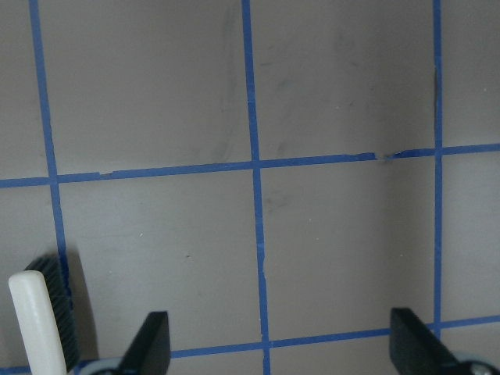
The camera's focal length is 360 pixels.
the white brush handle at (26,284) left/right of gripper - left
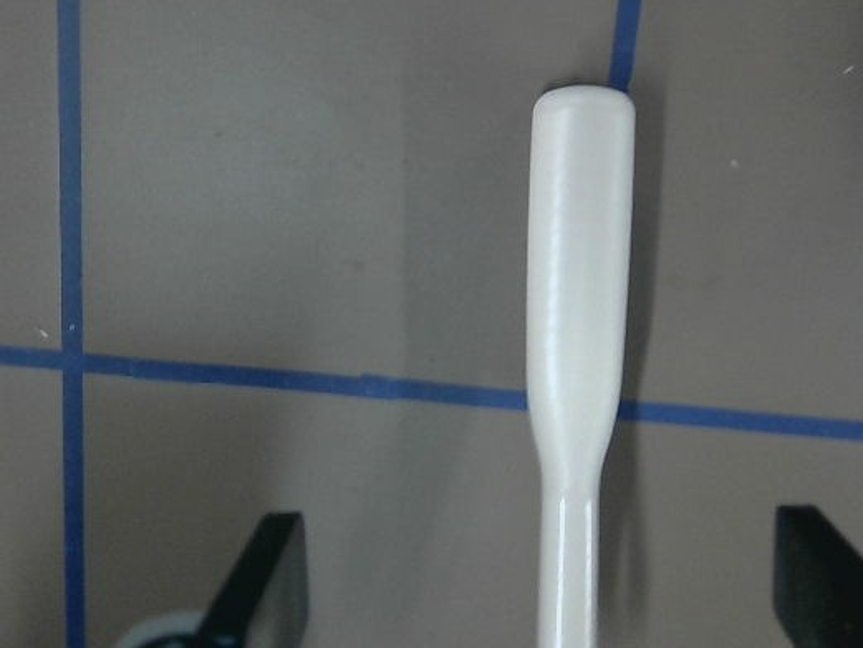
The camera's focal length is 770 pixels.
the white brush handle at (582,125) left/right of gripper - right
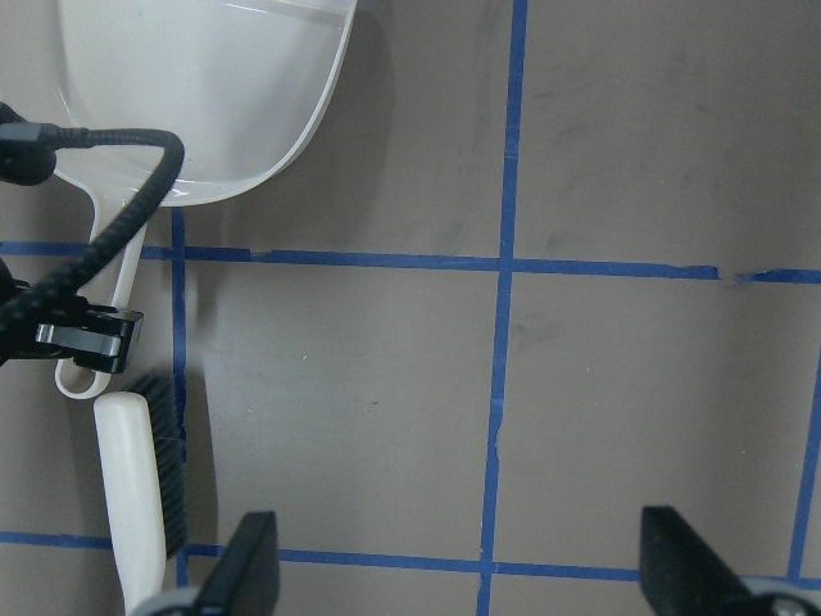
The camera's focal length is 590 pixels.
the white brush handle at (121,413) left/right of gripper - left
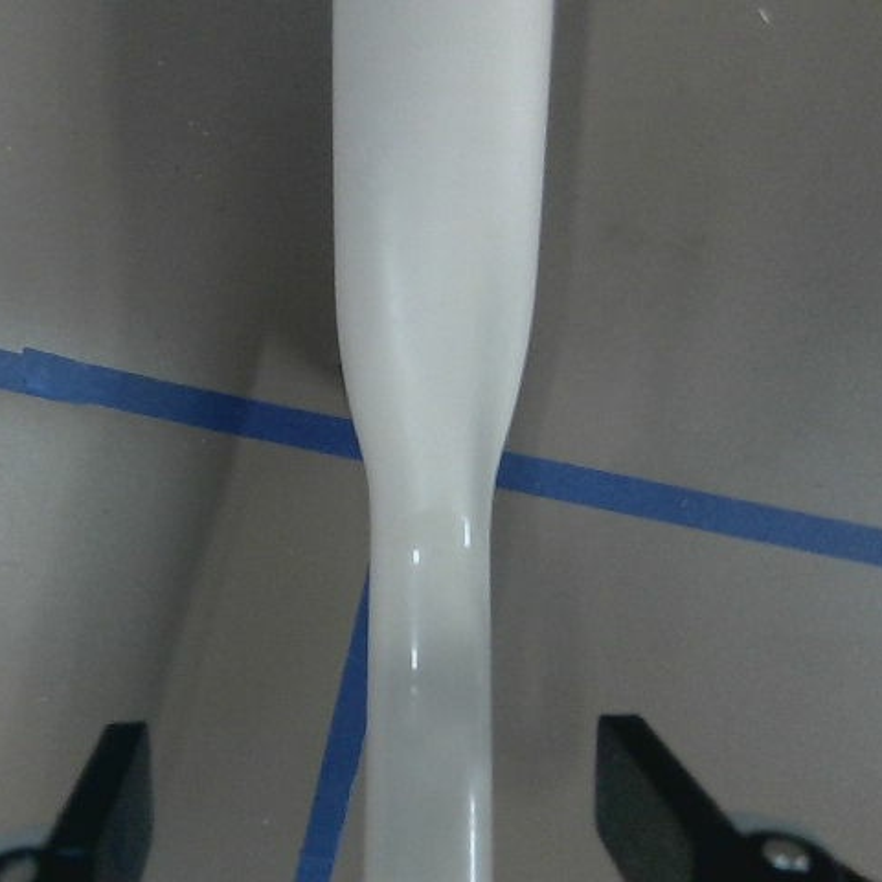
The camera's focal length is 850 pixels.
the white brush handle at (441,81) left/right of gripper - right
